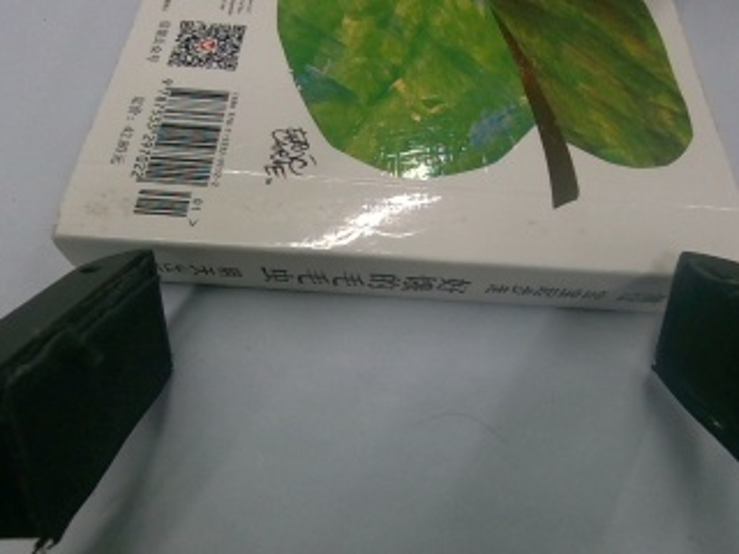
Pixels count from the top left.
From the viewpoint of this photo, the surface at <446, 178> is 8.5 centimetres away.
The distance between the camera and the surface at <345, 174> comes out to 9.3 centimetres.
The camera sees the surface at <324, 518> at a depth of 8.5 centimetres.
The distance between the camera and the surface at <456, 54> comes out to 9.7 centimetres.
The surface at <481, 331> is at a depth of 10.0 centimetres.
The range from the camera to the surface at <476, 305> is 10.2 centimetres.
